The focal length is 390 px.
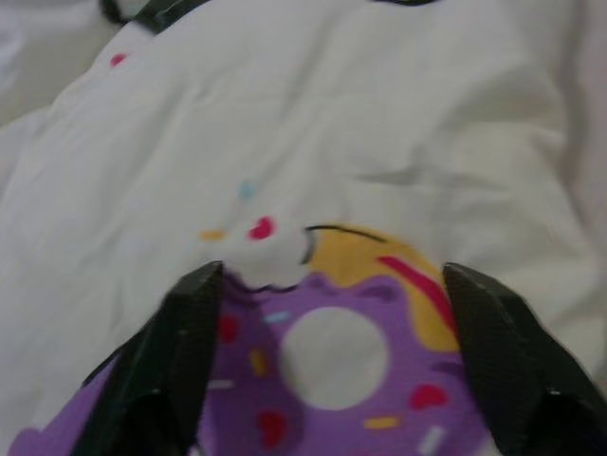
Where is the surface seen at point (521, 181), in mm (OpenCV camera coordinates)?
(75, -15, 132)

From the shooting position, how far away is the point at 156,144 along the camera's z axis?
192 millimetres

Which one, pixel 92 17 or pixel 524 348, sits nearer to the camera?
pixel 524 348

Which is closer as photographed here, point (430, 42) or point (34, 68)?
point (430, 42)

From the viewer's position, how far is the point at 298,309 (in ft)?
0.393

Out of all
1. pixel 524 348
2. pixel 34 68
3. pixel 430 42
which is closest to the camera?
pixel 524 348

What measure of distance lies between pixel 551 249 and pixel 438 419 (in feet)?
0.212

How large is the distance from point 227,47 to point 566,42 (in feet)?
0.509

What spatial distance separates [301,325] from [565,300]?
3.12 inches

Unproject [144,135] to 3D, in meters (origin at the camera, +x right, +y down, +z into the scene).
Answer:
(-0.082, -0.047, 0.198)

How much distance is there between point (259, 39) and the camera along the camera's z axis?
0.200 meters

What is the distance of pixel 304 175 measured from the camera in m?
0.155

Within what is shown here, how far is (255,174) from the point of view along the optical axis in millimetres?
162

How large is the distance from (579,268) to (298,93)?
0.130 meters

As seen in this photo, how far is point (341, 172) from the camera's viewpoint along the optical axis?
0.497 feet

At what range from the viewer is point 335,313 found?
118 mm

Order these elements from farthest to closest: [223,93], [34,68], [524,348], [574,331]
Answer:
[34,68], [223,93], [574,331], [524,348]

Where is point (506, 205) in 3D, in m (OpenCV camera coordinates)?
(0.069, -0.007, 0.130)

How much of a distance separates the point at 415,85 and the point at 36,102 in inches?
8.71

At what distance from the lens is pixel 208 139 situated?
183mm

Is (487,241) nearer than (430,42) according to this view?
Yes

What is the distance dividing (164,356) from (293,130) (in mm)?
121

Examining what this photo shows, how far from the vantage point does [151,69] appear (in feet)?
0.723
